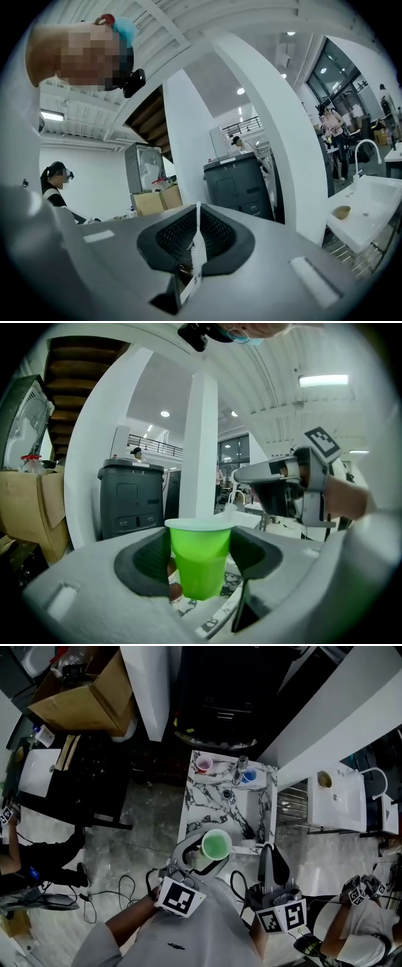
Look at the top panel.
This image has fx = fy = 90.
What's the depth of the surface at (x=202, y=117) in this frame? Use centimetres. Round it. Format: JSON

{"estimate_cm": 200}

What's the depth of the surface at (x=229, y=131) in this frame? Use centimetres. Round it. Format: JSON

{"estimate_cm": 539}

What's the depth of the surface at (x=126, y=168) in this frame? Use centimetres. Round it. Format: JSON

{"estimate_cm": 153}

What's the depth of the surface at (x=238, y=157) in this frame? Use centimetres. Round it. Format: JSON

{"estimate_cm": 74}

